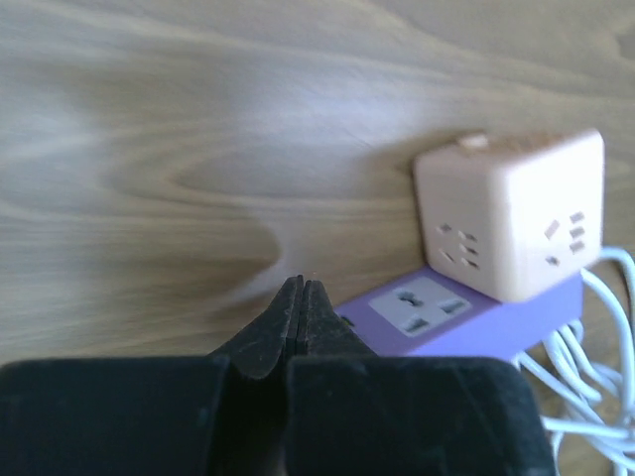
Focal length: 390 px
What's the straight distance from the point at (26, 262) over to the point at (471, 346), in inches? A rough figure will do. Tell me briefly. roughly 7in
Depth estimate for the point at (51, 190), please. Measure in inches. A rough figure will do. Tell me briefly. Looks like 5in.
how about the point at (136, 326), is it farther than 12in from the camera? No.
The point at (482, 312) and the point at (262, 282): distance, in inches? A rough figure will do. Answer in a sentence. I get 4in.
